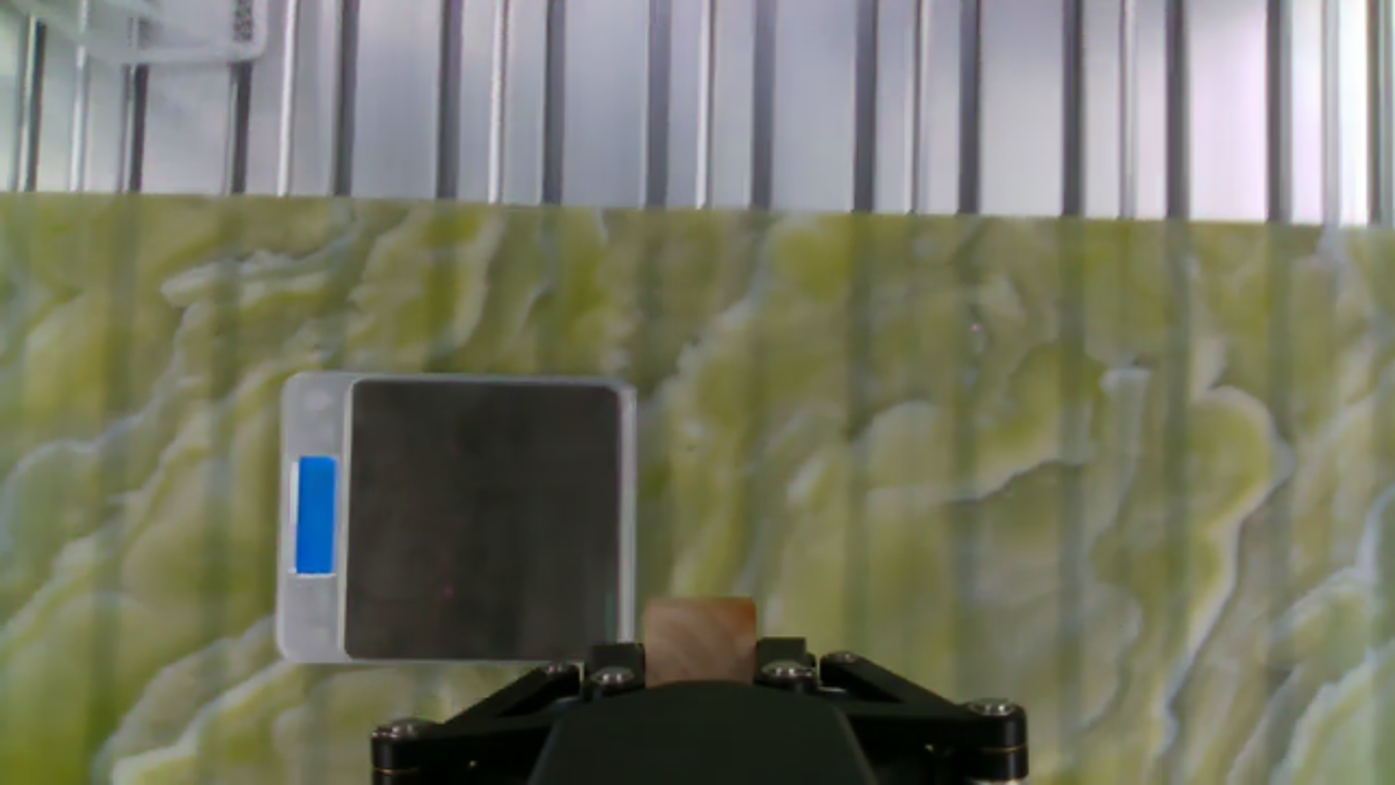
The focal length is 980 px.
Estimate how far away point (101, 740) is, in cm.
36.6
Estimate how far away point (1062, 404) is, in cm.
37.6
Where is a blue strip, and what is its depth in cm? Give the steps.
Position in the image: (317, 467)
Edge pixels: (313, 575), (318, 457)
Size in the image = √((318 - 313)² + (575 - 457)²) = 118 px
Physical size ≈ 4.3 cm
Distance from the camera = focal length · physical size / size in the image = 980 · 4.3 / 118 = 35.7 cm
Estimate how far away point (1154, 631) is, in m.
0.37
